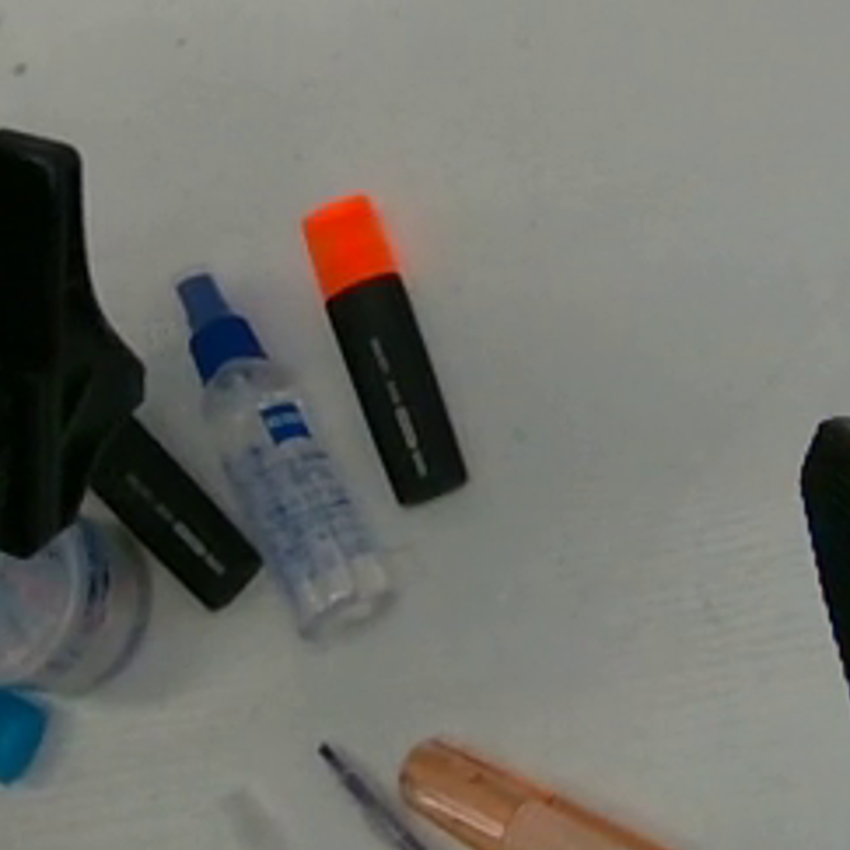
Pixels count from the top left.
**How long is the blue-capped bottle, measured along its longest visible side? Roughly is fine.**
That's around 5 inches.

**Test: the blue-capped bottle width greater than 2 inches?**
No

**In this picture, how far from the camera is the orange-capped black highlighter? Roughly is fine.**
Roughly 18 inches.

